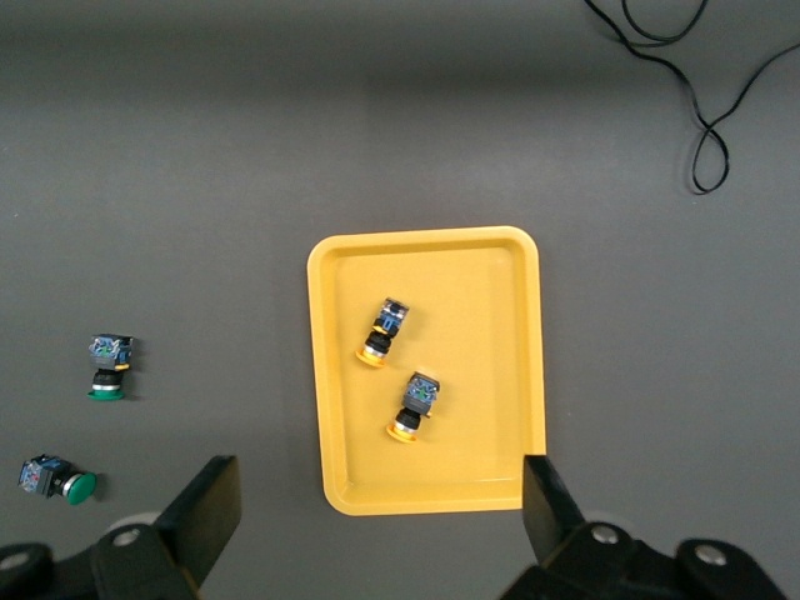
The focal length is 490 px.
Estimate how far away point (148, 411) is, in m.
0.617
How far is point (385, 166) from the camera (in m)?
0.584
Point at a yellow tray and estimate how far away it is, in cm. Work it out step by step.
Position in the image: (468, 281)
Opposite edges: (420, 232), (437, 511)
Span in the image = √((437 - 420)² + (511 - 232)²) = 280 px
True span ≈ 33.6 cm
Distance from the camera = focal length × true span / span in the image = 490 × 33.6 / 280 = 58.8 cm
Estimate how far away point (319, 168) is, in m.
0.587
